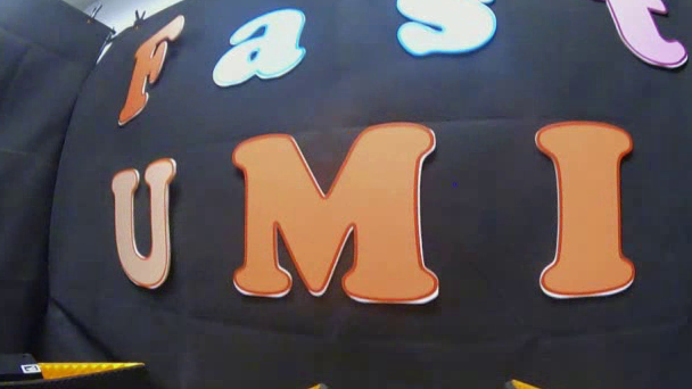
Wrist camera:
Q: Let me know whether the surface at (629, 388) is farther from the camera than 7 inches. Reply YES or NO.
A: YES
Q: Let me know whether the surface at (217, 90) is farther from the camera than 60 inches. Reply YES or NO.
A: NO
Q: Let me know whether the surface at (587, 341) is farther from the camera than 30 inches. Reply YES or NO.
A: NO
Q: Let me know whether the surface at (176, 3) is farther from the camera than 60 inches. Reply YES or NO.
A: NO
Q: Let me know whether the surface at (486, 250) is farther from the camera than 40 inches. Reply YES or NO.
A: NO
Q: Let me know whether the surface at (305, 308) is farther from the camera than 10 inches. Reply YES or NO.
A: YES
